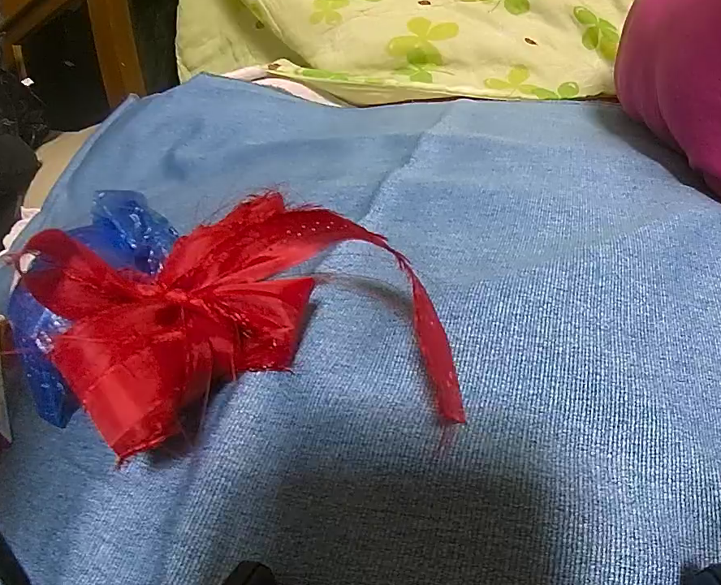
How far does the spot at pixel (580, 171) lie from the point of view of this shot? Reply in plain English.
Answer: The estimated depth of the spot at pixel (580, 171) from the camera is 10.9 inches.
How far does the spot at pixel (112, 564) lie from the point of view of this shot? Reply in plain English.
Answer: The estimated depth of the spot at pixel (112, 564) from the camera is 4.4 inches.
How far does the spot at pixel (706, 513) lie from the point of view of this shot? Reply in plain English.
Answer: The estimated depth of the spot at pixel (706, 513) from the camera is 3.5 inches.
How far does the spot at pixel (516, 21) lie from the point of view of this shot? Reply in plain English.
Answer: The estimated depth of the spot at pixel (516, 21) from the camera is 25.1 inches.
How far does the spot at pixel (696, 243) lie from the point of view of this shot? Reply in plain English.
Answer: The estimated depth of the spot at pixel (696, 243) from the camera is 7.5 inches.
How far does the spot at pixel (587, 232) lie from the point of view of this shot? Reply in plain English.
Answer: The estimated depth of the spot at pixel (587, 232) from the camera is 8.2 inches.
